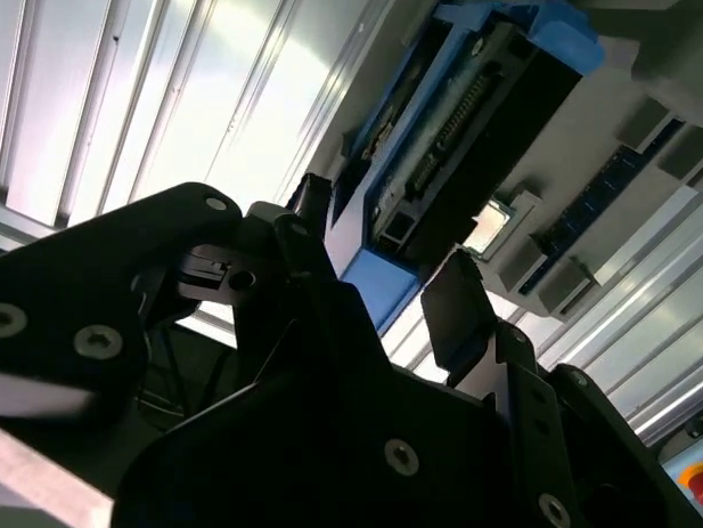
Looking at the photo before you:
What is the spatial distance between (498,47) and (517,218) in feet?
0.617

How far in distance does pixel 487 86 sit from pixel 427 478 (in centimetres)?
9.3

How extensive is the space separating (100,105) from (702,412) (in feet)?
1.698

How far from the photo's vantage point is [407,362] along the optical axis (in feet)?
1.219

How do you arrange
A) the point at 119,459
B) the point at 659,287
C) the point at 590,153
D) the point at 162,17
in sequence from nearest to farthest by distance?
the point at 119,459, the point at 162,17, the point at 590,153, the point at 659,287

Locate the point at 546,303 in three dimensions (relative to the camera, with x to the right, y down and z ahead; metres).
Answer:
(0.134, 0.028, 0.310)

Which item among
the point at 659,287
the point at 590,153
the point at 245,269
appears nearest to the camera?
the point at 245,269

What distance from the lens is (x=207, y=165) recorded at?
0.946 feet

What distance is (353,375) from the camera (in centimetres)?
7.4

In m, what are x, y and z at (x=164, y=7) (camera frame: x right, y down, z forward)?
(-0.101, -0.139, 0.243)

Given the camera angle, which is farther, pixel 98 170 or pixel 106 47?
pixel 98 170

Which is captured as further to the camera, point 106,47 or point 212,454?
point 106,47

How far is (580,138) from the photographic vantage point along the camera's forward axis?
263 millimetres

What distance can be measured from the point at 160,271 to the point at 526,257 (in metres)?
0.256

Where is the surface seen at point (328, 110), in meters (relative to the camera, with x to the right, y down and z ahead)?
(-0.013, -0.091, 0.268)

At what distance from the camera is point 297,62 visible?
25.5 centimetres

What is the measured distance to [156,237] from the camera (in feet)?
0.282

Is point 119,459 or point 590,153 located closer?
point 119,459

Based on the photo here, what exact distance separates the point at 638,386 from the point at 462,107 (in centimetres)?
36.7

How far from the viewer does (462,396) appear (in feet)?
0.299

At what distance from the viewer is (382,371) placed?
0.254 feet

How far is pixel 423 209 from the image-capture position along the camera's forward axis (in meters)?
0.129

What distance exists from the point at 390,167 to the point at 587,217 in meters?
0.170
